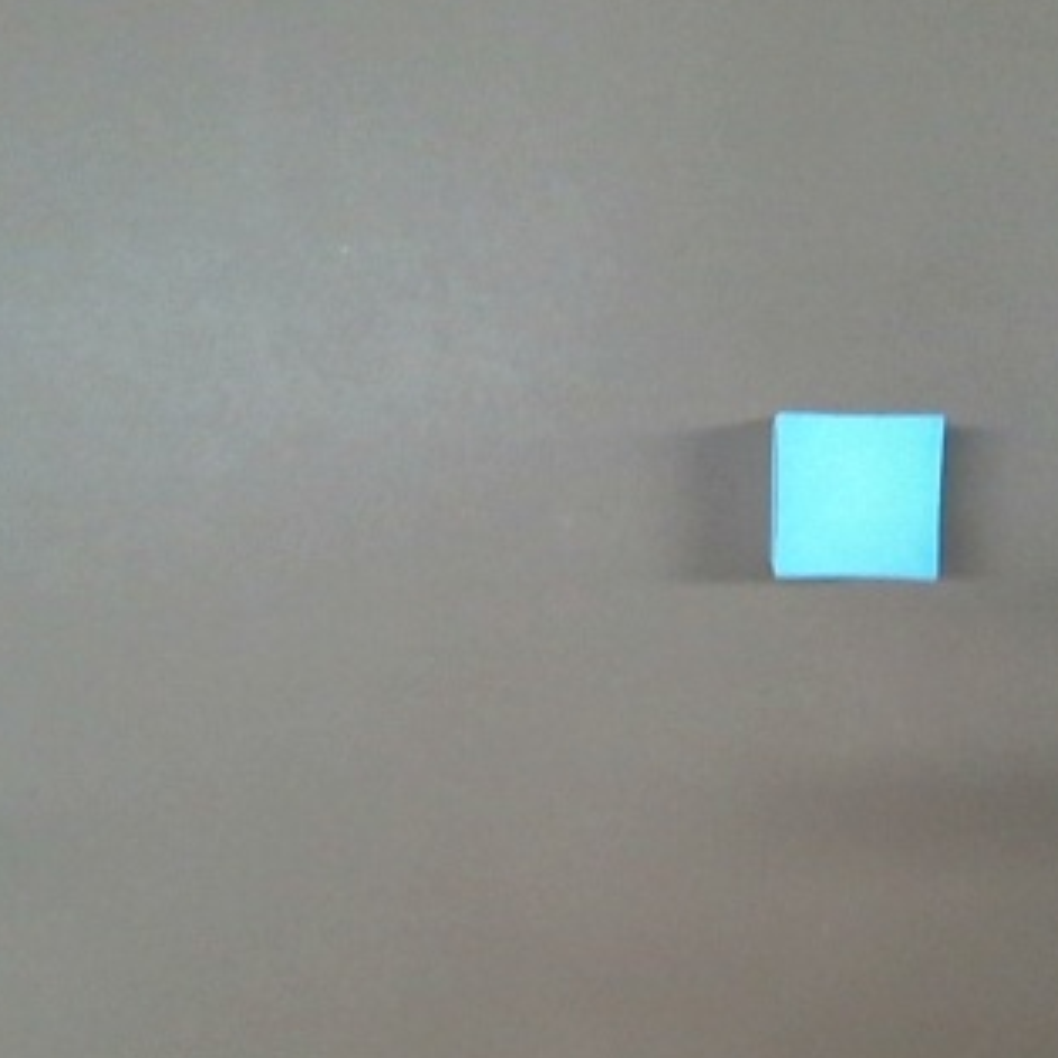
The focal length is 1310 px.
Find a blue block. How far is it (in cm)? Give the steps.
Pixel: (854, 473)
Edges: (773, 495), (938, 495)
Apparent size = 938 - 773 = 165 px
Physical size ≈ 6.1 cm
Distance from the camera = focal length × physical size / apparent size = 1310 × 6.1 / 165 = 48.4 cm
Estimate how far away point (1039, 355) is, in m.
0.527
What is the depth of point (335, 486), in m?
0.542
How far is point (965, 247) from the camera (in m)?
0.520
